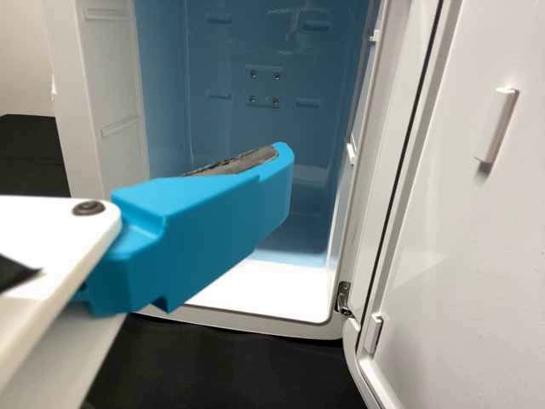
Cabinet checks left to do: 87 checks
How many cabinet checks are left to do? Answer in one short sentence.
There are 87 checks left to do.
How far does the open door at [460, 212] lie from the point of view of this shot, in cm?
19.9
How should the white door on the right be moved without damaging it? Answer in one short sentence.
Swing it slowly on its hinge and avoid forcing it or pushing hard against it.
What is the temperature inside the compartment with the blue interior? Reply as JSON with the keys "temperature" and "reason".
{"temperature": null, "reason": "The temperature can't be told from the photo."}
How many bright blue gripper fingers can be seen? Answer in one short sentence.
One bright blue gripper finger can be seen.
